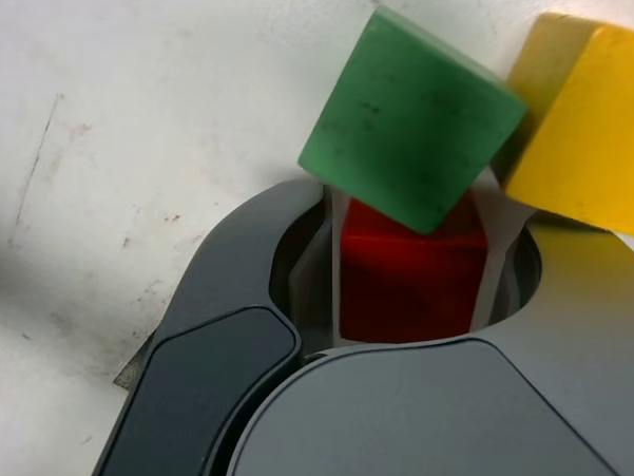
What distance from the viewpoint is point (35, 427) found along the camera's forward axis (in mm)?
283

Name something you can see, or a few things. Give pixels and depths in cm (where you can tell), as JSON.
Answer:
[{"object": "yellow cube", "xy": [594, 130], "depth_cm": 8.1}, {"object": "green cube", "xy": [410, 118], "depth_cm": 8.6}, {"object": "red cube", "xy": [412, 287]}]

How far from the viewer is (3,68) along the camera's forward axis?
14.6 cm

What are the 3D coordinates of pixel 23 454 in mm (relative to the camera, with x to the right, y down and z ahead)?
(-220, 163, 307)

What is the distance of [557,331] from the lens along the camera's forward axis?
64mm

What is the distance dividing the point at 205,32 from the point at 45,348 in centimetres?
20.4

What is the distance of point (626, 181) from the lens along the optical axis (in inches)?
3.26

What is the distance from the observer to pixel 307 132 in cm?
13.9

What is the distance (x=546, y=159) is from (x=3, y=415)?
35.8cm

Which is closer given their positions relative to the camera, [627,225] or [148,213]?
[627,225]

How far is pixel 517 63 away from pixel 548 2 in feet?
0.05

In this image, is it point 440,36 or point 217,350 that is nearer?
point 217,350

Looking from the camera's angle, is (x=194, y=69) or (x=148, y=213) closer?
(x=194, y=69)

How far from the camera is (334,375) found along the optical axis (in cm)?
6.1

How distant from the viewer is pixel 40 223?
18.3cm

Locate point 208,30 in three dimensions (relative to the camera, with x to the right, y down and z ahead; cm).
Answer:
(-3.4, -6.5, 12.7)

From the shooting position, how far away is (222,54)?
5.12 inches

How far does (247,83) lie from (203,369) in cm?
9.8
